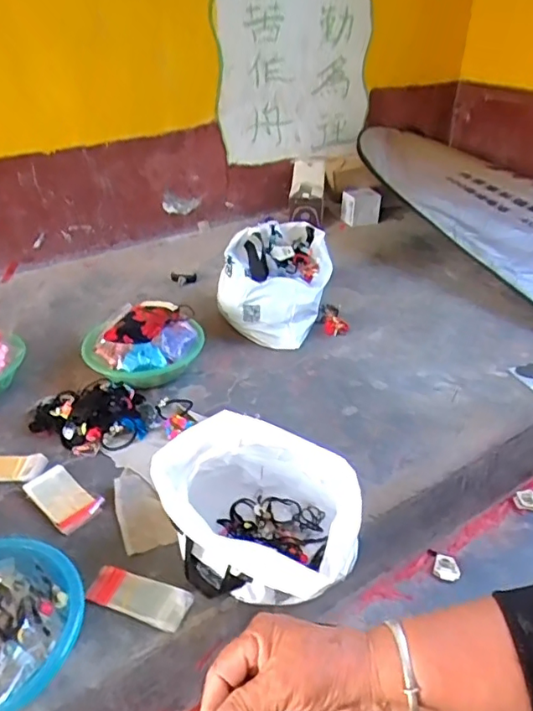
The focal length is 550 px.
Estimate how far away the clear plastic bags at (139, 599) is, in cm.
73.0
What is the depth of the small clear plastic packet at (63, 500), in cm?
85.8
